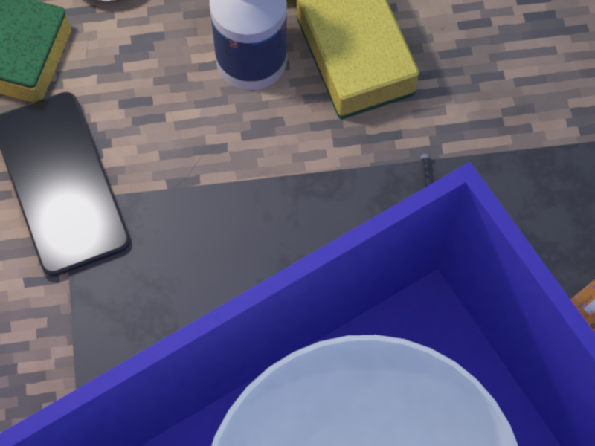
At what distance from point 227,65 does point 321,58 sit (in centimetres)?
7.5

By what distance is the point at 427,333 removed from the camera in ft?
3.116

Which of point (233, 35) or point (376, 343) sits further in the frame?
point (233, 35)

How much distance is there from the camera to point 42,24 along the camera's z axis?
39.90 inches

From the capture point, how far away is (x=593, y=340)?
0.775 meters

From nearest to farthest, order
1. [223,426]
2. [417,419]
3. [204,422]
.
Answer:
[223,426], [417,419], [204,422]

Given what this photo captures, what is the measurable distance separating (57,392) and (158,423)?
9.2 cm

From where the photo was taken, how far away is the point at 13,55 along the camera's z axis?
100.3 cm

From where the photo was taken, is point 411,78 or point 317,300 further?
point 411,78

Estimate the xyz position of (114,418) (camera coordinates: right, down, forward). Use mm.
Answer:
(-119, 126, 820)

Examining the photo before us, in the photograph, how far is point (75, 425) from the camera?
2.580ft

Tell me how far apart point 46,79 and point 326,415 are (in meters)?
0.386

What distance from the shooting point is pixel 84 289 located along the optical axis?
3.164 feet

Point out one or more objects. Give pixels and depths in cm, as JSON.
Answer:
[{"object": "bolt", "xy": [426, 168], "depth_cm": 99.7}]

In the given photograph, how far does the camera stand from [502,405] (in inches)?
36.61

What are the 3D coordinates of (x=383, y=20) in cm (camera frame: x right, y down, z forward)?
(6.8, -16.1, 101.1)

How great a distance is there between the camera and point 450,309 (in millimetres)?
957

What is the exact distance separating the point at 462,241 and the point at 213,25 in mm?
260
